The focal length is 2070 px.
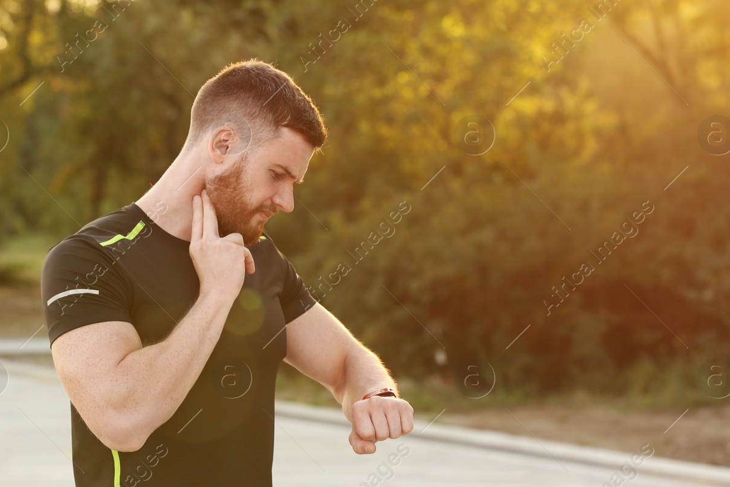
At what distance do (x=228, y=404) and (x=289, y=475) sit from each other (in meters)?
12.4

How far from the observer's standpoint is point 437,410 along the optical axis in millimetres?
24228

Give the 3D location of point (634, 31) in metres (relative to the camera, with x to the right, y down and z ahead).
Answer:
(4.97, -3.91, 38.15)

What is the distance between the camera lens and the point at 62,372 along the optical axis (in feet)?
13.4

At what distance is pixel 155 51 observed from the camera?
36.0 m

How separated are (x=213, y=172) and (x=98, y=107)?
4041cm

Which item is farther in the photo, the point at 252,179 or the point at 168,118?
the point at 168,118

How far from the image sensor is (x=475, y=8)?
98.9 feet

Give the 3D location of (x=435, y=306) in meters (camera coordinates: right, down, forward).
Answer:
(0.93, 0.83, 27.17)

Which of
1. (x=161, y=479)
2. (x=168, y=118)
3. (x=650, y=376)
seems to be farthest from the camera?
(x=168, y=118)

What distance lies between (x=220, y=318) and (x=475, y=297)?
22730 millimetres

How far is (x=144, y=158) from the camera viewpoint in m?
48.8

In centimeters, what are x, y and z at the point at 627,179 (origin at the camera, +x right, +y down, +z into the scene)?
(360, -88, 2837)

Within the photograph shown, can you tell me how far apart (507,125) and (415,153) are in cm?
140

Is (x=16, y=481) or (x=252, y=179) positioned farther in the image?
(x=16, y=481)

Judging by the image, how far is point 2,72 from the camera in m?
50.2

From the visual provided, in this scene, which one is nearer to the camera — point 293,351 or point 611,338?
point 293,351

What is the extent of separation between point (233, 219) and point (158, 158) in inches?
1617

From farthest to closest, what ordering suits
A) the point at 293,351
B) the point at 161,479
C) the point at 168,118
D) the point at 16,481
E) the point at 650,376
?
the point at 168,118 > the point at 650,376 > the point at 16,481 > the point at 293,351 > the point at 161,479

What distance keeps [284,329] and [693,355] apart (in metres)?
22.6

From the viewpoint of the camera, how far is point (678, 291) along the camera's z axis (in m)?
27.0

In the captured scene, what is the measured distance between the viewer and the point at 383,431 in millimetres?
4533

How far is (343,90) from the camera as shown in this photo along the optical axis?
2975 cm
